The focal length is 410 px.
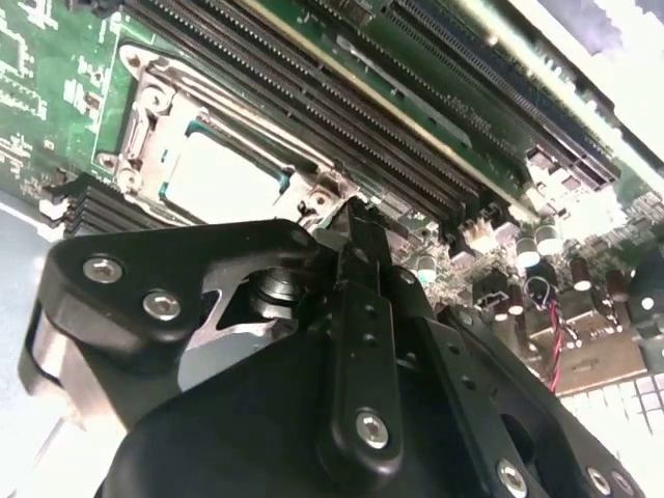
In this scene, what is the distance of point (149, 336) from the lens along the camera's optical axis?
0.064 m

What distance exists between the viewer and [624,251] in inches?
6.20

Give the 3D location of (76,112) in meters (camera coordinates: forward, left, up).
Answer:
(0.163, 0.101, 0.054)

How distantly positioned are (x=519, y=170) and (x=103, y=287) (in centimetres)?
12.2

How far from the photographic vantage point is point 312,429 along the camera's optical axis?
0.065 metres

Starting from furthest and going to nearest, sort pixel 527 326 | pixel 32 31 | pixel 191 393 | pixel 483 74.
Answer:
1. pixel 527 326
2. pixel 32 31
3. pixel 483 74
4. pixel 191 393

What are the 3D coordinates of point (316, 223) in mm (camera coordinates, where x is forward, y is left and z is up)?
(173, 5, 10)

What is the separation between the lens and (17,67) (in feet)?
0.502

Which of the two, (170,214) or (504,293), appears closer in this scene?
(504,293)

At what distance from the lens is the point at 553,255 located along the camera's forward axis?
6.54 inches

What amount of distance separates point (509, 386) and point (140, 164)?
0.507ft

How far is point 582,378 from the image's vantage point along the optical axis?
17.0cm

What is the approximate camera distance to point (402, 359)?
3.67 inches

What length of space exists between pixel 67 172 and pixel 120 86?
6.4 cm

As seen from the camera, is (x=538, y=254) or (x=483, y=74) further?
(x=538, y=254)

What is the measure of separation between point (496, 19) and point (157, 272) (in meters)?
0.066

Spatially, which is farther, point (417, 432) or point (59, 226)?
point (59, 226)

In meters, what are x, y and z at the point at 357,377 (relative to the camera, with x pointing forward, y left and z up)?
(0.070, -0.005, -0.022)

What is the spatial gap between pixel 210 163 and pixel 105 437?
0.112 meters

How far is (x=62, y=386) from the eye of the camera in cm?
7.4

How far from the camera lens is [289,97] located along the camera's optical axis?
0.446 feet

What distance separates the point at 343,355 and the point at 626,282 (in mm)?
149

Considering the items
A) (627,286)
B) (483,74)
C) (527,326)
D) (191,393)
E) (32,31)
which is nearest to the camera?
(191,393)
